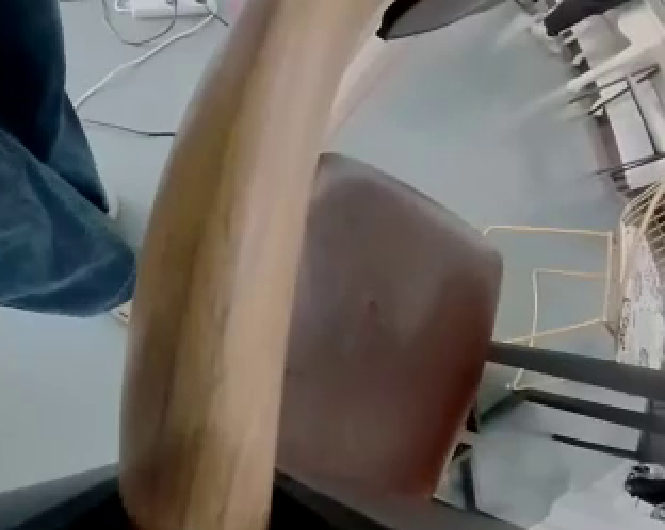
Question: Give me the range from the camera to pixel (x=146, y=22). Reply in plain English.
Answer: In this image, the depth of pixel (x=146, y=22) is roughly 0.716 m.

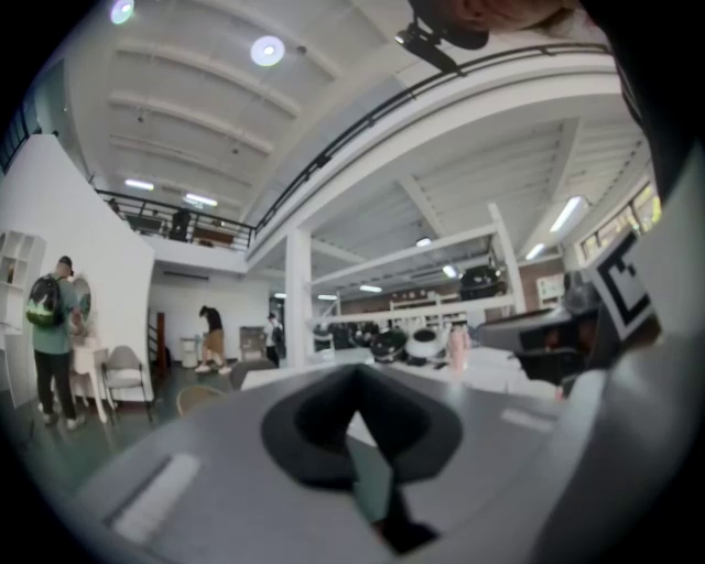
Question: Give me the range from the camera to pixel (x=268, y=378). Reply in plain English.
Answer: In this image, the depth of pixel (x=268, y=378) is roughly 0.965 m.

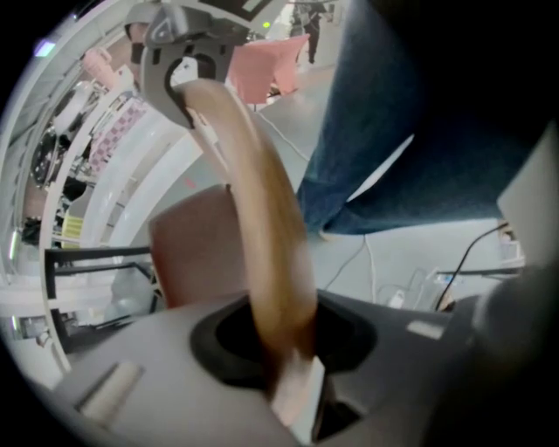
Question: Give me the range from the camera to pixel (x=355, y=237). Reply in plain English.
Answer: In this image, the depth of pixel (x=355, y=237) is roughly 0.710 m.

